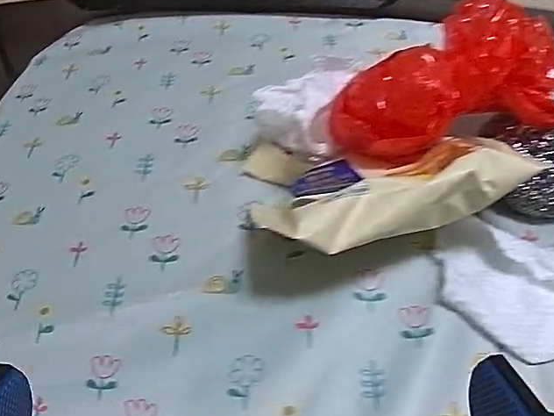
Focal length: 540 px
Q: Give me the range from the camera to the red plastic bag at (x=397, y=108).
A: 25 centimetres
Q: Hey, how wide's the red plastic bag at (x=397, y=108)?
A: 5 centimetres
